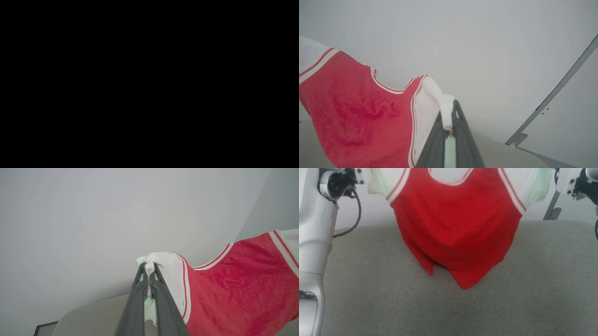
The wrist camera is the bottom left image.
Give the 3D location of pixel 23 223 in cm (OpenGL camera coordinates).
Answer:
(-39.6, 8.2, -34.1)

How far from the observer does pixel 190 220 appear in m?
0.489

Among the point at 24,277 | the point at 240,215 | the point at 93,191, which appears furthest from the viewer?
the point at 240,215

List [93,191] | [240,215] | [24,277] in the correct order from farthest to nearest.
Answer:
[240,215], [24,277], [93,191]

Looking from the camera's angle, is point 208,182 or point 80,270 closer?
point 208,182

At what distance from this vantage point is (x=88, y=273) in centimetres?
53.0

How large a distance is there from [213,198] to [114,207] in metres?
0.390

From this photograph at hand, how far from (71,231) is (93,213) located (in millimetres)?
104

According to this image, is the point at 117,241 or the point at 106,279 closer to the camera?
the point at 117,241

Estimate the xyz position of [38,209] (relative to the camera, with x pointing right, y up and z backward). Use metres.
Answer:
(-0.328, 0.119, -0.329)

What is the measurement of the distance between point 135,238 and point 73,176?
10.86 inches

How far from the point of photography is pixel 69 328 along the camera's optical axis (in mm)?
385

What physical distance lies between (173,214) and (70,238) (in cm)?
39.4

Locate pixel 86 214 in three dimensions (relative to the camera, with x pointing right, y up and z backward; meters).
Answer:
(-0.203, 0.112, -0.370)

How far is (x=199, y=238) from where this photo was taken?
572 millimetres

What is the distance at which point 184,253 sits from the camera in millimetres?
609

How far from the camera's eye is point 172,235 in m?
0.513

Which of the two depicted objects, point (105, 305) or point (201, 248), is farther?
point (201, 248)

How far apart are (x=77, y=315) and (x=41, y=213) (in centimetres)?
37.6

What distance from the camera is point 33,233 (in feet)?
1.207

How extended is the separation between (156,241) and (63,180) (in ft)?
1.223

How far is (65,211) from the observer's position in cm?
35.0

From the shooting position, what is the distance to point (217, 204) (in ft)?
1.575
